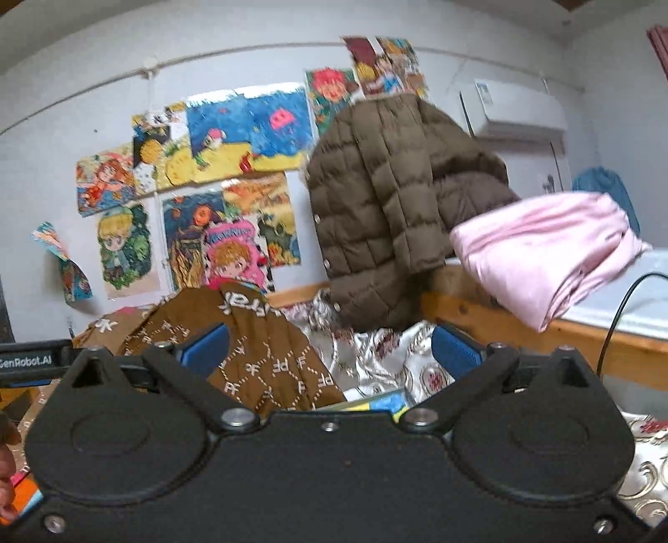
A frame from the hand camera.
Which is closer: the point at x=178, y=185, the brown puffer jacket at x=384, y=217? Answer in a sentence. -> The brown puffer jacket at x=384, y=217 is in front.
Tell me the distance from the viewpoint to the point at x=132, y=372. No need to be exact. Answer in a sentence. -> I'd say 8 cm.
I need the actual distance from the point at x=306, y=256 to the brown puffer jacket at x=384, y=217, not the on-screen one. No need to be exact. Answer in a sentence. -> It's about 53 cm.
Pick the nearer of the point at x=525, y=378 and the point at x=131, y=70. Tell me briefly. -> The point at x=525, y=378, by the look of it.
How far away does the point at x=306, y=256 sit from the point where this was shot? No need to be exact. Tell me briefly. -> Estimated at 137 cm.
